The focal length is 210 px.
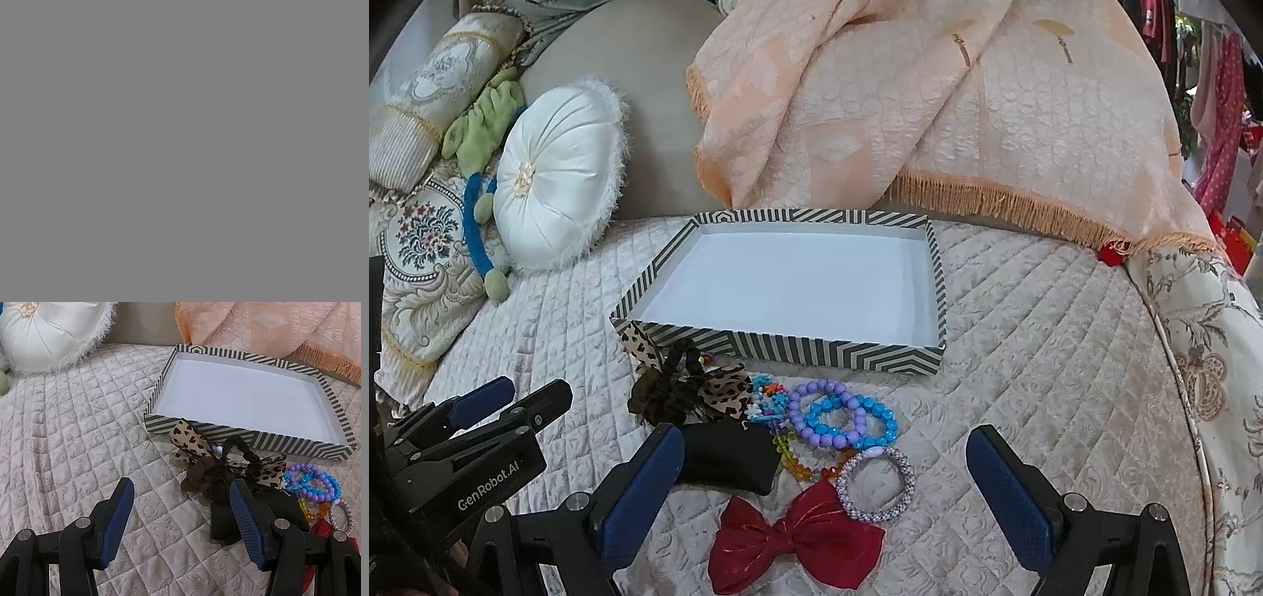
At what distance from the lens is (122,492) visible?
0.343ft

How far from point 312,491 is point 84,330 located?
0.515 meters

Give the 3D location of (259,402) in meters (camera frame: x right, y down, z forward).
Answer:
(0.140, -0.081, 0.346)

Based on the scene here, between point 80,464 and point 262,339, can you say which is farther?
point 262,339

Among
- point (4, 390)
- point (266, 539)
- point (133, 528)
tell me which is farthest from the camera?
point (4, 390)

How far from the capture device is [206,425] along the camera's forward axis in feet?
0.854

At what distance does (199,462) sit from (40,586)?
19.9 centimetres

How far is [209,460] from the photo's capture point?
232 millimetres

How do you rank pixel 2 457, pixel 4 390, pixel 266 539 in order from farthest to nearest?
pixel 4 390, pixel 2 457, pixel 266 539

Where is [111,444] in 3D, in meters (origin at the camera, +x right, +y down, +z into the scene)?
(-0.100, -0.006, 0.293)

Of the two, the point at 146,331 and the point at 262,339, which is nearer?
the point at 262,339

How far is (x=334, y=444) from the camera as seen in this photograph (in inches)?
9.46

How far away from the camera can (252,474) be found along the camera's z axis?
0.206 metres

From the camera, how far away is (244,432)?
257 millimetres

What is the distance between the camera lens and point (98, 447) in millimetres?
290

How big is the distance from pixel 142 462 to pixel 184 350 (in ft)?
0.882

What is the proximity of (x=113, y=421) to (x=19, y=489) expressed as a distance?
0.619 ft

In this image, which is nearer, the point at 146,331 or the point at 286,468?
the point at 286,468

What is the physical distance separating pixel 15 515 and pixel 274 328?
58.9cm

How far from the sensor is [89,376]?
0.403m

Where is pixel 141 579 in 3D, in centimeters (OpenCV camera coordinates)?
(-3.9, 13.5, 18.3)

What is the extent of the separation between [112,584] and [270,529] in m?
0.184

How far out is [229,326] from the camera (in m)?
0.419
